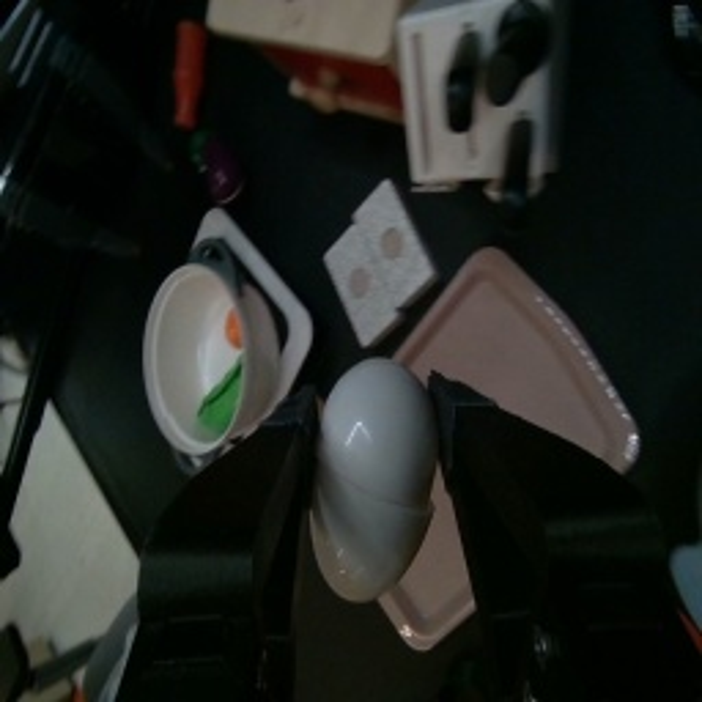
depth order the spot at pixel (28, 412) vs the smooth white egg at (371, 473) - farther	the spot at pixel (28, 412)
depth at the spot at pixel (316, 237)	0.386 meters
larger camera distance the spot at pixel (308, 662) or the spot at pixel (149, 464)	the spot at pixel (149, 464)
range the spot at pixel (577, 516) to the smooth white egg at (371, 473)	0.052 meters
the spot at pixel (313, 574) observed depth	0.389 meters
spatial distance the spot at pixel (577, 193) to the spot at pixel (28, 412)	0.660 meters
distance from camera to the spot at pixel (577, 193)	0.288 meters
the spot at pixel (577, 516) depth	0.073 meters
